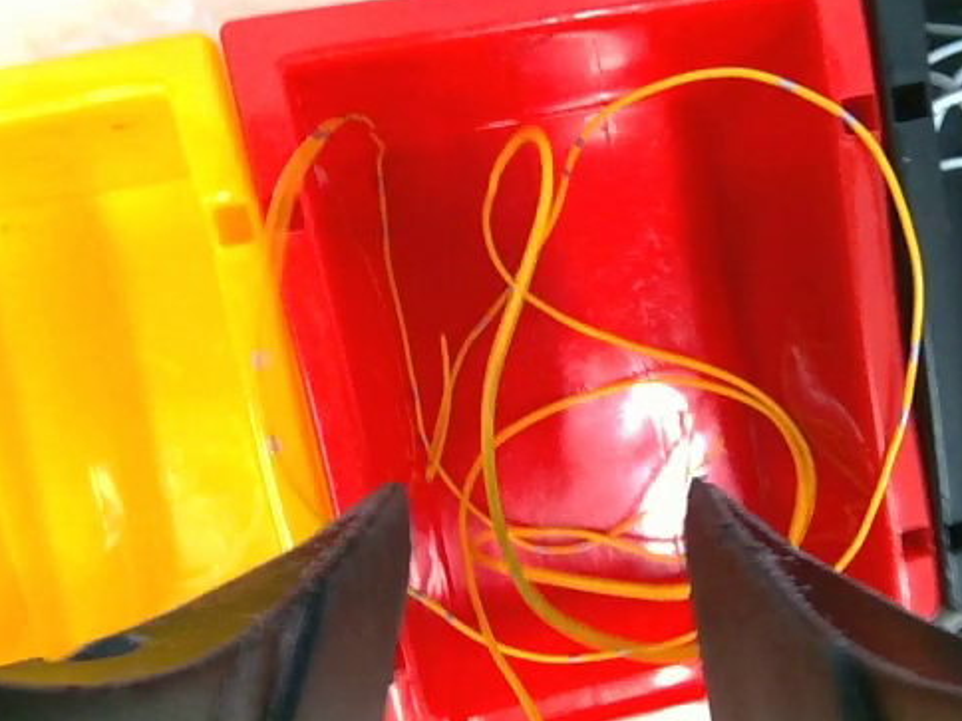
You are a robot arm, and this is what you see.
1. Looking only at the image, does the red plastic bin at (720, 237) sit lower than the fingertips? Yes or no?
No.
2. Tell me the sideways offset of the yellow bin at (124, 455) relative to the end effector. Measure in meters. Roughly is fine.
It's 0.12 m left.
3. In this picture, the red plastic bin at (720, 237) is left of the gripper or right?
Right.
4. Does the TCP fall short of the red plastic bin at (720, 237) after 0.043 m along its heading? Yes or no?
Yes.
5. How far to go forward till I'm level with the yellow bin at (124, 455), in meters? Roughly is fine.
The yellow bin at (124, 455) is 0.05 m ahead.
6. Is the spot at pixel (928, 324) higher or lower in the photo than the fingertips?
In the photo, the spot at pixel (928, 324) appears higher than the fingertips.
